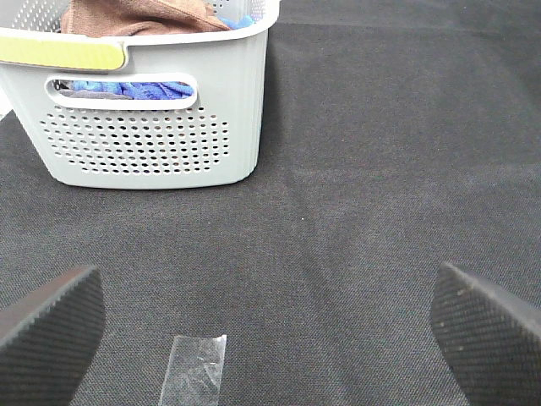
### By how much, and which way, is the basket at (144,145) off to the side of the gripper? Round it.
0.11 m to the left

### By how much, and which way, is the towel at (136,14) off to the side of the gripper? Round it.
0.14 m to the left

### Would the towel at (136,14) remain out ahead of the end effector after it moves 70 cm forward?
nope

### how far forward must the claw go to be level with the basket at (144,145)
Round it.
around 0.26 m

